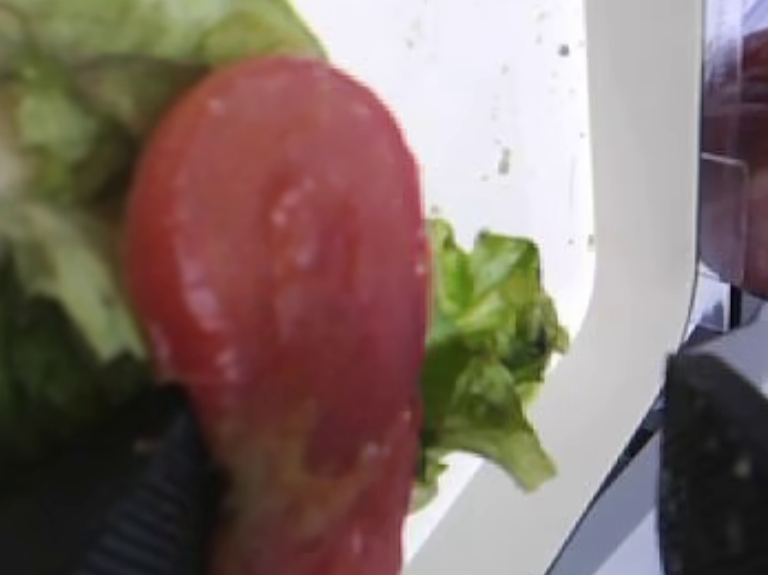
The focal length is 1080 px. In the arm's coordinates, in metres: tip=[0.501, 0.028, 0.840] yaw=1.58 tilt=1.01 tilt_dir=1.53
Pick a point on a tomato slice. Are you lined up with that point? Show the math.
Tomato slice: pixel (273, 233)
Spot straight below the gripper: (377, 405)
Gap right in the image ~ -0.010 m
Gap up in the image ~ 0.025 m
Image right, in the arm's axes = (cos(yaw), sin(yaw)) = (cos(1.58), sin(1.58)) = (-0.009, 1.000)
Image up, in the arm's axes = (-sin(yaw), cos(yaw)) = (-1.000, -0.009)
Move = gap right * image right + gap up * image up = -0.010 * (-0.009, 1.000) + 0.025 * (-1.000, -0.009) = (-0.025, -0.010) m
New position = tip + move = (0.501, 0.028) + (-0.025, -0.010) = (0.476, 0.018) m
Distance to move = sqrt((-0.025)**2 + (-0.010)**2) = 0.027 m
Lined up (within 0.02 m)? 0.027 >= 0.02, so no
